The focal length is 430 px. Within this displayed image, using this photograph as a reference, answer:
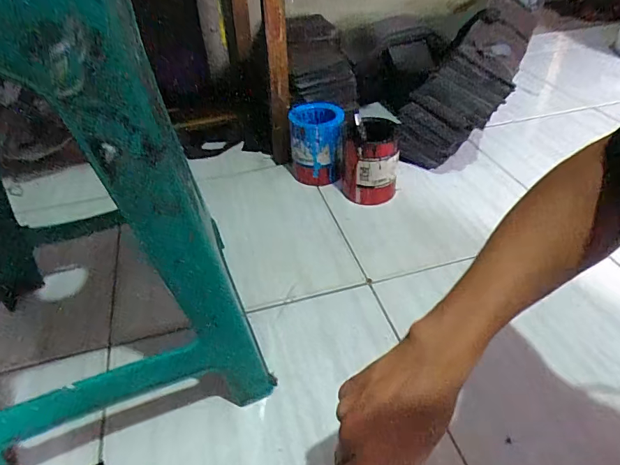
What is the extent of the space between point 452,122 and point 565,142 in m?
0.553

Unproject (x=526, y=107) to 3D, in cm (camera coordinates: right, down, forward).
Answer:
(57.8, -33.5, 113.7)

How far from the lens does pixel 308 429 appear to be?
1.684 feet

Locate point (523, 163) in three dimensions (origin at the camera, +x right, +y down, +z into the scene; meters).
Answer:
(0.586, -0.189, 1.168)

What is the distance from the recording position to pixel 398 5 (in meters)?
1.047

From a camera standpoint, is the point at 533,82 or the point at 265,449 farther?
the point at 533,82

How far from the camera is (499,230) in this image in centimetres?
36.6

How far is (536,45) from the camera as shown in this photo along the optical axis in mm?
1227

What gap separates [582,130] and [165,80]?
1.076 meters

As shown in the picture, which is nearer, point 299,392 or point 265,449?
point 265,449

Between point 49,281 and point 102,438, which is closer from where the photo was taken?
point 102,438

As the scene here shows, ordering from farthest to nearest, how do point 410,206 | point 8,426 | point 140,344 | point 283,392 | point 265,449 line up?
point 410,206 > point 140,344 > point 283,392 > point 265,449 > point 8,426

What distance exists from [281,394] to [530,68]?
112.8 cm

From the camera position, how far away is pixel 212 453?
489 millimetres

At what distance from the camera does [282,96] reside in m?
0.799

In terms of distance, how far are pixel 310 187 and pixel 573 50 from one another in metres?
1.010

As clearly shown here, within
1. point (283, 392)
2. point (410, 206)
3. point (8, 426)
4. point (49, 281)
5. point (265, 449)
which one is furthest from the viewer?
point (410, 206)

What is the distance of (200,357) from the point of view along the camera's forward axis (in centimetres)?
48.2

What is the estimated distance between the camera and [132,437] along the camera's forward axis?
504mm

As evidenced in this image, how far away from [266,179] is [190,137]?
0.685 feet

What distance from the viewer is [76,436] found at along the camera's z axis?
0.531m

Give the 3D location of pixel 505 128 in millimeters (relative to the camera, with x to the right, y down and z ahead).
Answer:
(505, -268, 1100)

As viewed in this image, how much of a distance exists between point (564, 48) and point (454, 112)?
751 mm
